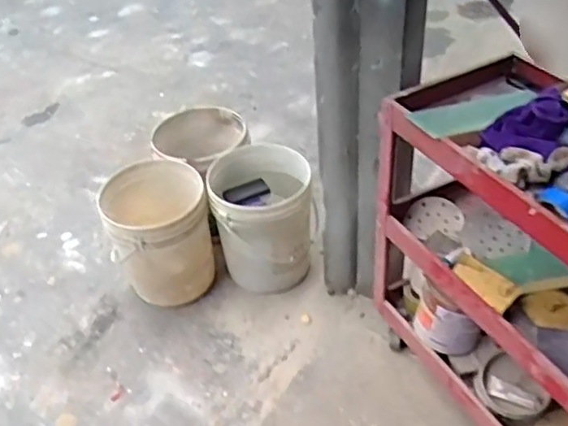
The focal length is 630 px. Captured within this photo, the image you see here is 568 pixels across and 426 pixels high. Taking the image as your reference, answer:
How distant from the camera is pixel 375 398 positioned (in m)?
1.581

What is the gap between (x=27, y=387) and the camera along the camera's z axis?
166.2 centimetres

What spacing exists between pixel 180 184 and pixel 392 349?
717 millimetres

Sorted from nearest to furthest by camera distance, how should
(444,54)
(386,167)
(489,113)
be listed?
(489,113) < (386,167) < (444,54)

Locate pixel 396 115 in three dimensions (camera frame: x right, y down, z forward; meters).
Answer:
(0.217, -0.189, 1.216)

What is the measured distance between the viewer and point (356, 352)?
1681mm

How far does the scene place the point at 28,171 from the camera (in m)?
2.338

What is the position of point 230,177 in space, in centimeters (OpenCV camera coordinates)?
(-15.6, -10.2, 181.1)

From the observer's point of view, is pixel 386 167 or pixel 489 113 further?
pixel 386 167

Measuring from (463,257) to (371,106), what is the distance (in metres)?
0.377

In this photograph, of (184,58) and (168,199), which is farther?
(184,58)

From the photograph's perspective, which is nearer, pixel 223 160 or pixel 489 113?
pixel 489 113

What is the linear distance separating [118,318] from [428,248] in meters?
0.931

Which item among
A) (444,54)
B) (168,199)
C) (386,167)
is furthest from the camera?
(444,54)

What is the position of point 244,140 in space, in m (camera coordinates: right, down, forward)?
(-0.116, -0.216, 1.855)

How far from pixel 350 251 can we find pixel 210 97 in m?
1.122

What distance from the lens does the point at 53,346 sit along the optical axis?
1752mm

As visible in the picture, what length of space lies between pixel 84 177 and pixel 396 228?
135.5cm

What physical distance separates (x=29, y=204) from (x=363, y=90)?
1406 millimetres

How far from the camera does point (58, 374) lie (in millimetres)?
1687

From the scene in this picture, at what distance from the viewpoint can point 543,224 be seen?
1.006 metres

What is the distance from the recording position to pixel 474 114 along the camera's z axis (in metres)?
1.248

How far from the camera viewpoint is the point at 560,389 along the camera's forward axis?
112.1 centimetres
